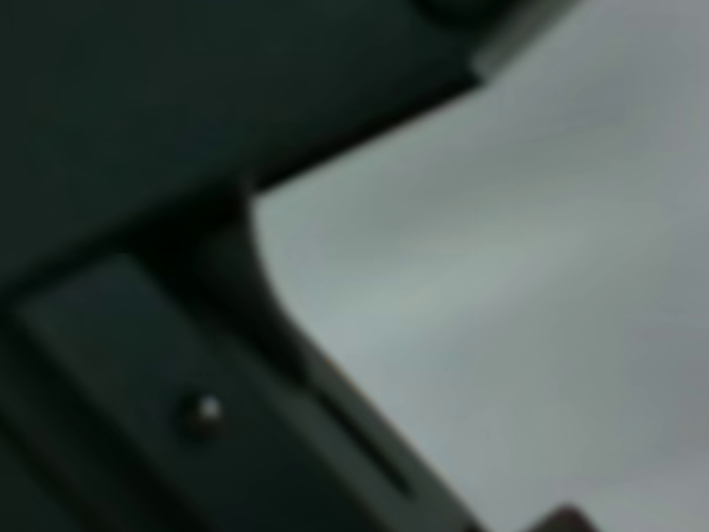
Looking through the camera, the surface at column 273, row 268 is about 0.21 metres away.
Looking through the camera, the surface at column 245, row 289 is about 0.08 metres away.
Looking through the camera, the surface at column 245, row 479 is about 0.08 metres away.
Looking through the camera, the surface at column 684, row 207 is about 0.20 metres away.
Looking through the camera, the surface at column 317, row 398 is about 0.08 metres away.
